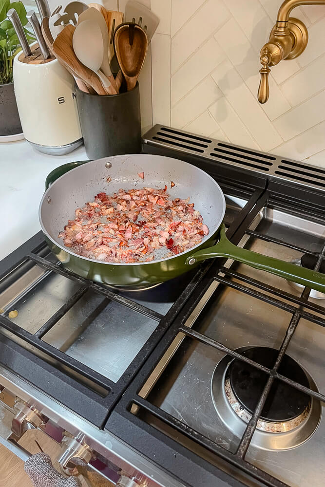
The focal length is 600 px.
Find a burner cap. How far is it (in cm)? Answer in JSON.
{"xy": [279, 390], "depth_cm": 77.3}
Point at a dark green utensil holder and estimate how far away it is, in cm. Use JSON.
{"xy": [110, 122], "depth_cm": 102.8}
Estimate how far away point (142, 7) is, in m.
1.006
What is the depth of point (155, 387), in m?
0.795
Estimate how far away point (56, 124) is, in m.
1.065
